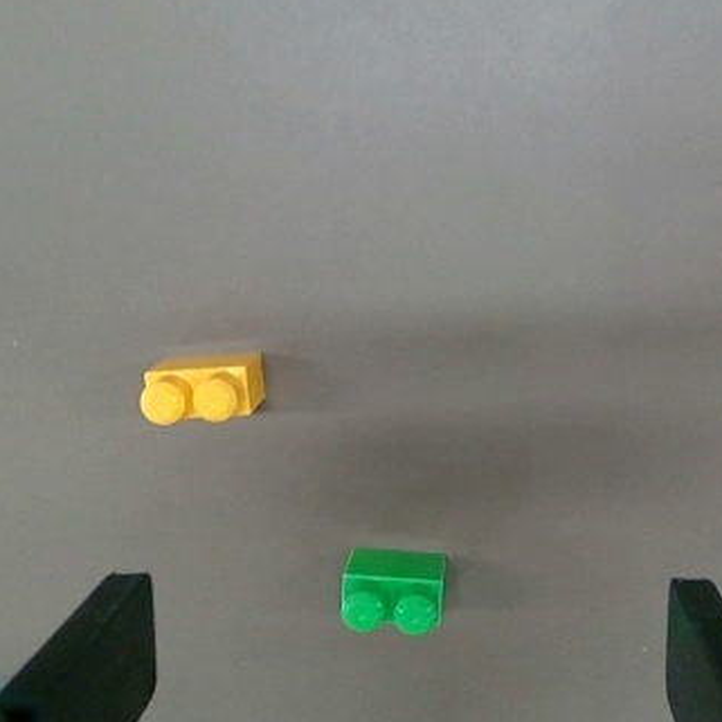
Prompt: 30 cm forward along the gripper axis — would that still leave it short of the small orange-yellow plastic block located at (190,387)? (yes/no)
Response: Yes

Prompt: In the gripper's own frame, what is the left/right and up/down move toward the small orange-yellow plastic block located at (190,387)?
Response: 158 mm to the left / 41 mm down

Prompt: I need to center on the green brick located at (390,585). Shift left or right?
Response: Left

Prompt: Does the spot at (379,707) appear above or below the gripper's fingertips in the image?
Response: Below

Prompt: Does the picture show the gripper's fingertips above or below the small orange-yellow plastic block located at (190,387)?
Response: Below

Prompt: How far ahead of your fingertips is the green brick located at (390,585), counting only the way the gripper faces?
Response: 370 mm

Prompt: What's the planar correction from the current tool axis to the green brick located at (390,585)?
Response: 41 mm to the left / 171 mm down

